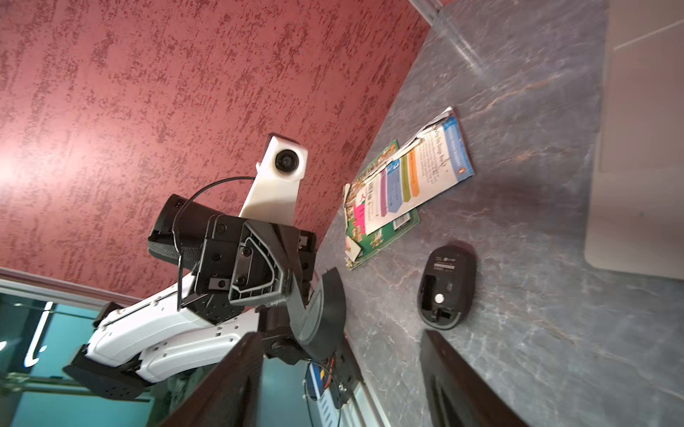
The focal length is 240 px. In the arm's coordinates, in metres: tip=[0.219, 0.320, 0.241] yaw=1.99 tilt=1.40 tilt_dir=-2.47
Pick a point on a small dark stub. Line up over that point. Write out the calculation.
Small dark stub: pixel (444, 314)
Spot straight below the gripper: (581, 411)
Offset right in the picture ≈ -0.072 m
Offset up in the picture ≈ 0.090 m
Picture right, in the arm's axes = (cos(yaw), sin(yaw)) = (cos(1.99), sin(1.99)) = (-0.407, 0.913)
Picture up, in the arm's axes = (-sin(yaw), cos(yaw)) = (-0.913, -0.407)
Move = offset right * picture right + offset up * picture up = -0.072 * (-0.407, 0.913) + 0.090 * (-0.913, -0.407) = (-0.053, -0.102) m
New position = tip + move = (0.219, 0.320) + (-0.053, -0.102) = (0.166, 0.218) m
Distance to move = sqrt((-0.053)^2 + (-0.102)^2) = 0.115 m
Lined up before moving (within 0.02 m)? 0.115 >= 0.02, so no
